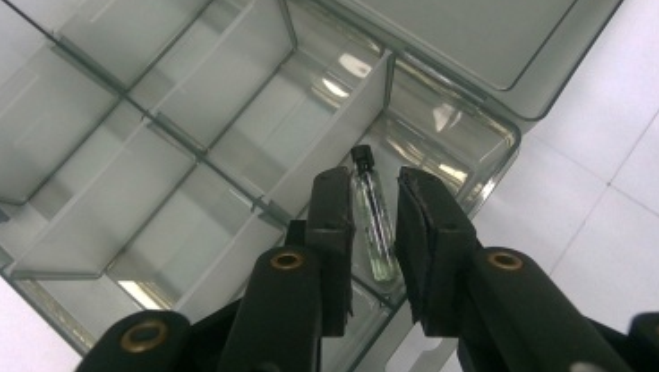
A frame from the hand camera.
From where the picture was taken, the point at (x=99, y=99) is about 6.5 in away.
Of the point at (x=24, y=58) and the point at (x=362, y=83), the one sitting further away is the point at (x=24, y=58).
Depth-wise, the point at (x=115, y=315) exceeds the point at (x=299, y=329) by 3.9 in.
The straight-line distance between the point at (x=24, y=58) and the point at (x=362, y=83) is 6.6 in.
